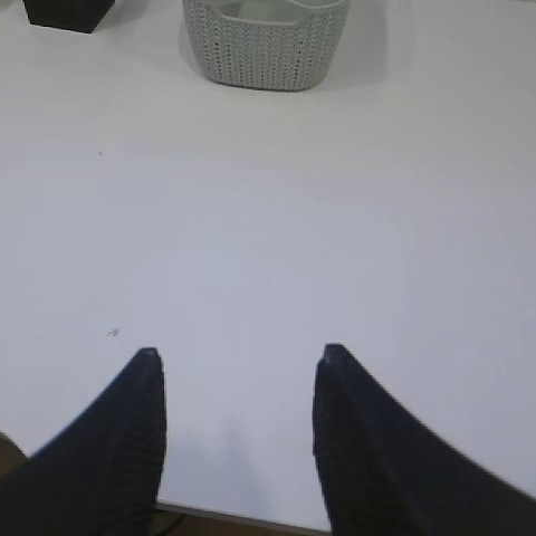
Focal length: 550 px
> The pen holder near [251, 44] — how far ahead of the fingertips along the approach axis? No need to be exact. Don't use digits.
Forty-one centimetres.
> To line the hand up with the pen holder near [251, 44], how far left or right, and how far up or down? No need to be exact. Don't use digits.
Right two centimetres, up four centimetres.
